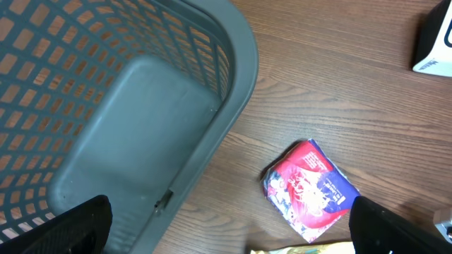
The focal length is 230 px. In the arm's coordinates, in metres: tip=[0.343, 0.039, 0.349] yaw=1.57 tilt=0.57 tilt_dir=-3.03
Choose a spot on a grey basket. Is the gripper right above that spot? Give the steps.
Grey basket: at (129, 71)
Where the gripper would land: (238, 164)
Offset right in the picture ≈ -0.219 m
Offset up in the picture ≈ 0.181 m
Picture right, in the arm's axes = (cos(yaw), sin(yaw)) = (cos(1.57), sin(1.57)) = (0.001, 1.000)
Picture up, in the arm's axes = (-sin(yaw), cos(yaw)) = (-1.000, 0.001)
Move = offset right × picture right + offset up × picture up = -0.219 × (0.001, 1.000) + 0.181 × (-1.000, 0.001) = (-0.181, -0.219) m
Goal = tip + move = (0.343, 0.039) + (-0.181, -0.219) = (0.162, -0.180) m
Length of the move = √((-0.181)² + (-0.219)²) = 0.284 m
Lined up (within 0.02 m)? 0.284 ≥ 0.02, so no
